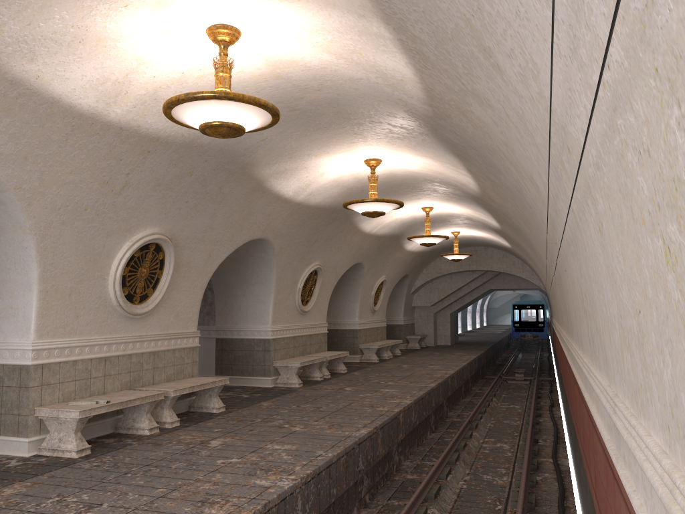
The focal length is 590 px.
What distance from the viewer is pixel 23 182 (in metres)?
5.85

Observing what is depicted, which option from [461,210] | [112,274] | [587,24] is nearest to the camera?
[587,24]

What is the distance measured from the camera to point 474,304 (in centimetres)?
4750

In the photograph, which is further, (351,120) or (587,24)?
(351,120)

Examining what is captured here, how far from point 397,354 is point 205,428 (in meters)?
13.1

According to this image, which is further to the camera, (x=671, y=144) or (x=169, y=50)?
(x=169, y=50)

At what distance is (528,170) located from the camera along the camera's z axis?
4.11 metres

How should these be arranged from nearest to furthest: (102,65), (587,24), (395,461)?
1. (587,24)
2. (102,65)
3. (395,461)

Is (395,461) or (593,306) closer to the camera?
(593,306)

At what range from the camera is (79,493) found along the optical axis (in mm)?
5074

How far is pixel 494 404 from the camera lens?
16465 millimetres

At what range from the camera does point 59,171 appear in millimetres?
6121

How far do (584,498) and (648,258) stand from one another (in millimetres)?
6514

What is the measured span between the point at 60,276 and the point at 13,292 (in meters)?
0.51

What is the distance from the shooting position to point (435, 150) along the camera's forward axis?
821 cm

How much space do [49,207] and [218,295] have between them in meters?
6.43

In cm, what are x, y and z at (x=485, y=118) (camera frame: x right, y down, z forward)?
(107, -104, 443)

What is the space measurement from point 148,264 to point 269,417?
2.80 metres

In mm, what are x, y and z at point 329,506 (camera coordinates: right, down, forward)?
(-145, 2779, 6597)

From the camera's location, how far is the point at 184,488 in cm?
522

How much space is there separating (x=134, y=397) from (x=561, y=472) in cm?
659

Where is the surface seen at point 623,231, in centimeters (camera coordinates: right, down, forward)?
(68, -6, 144)

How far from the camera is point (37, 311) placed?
21.5ft
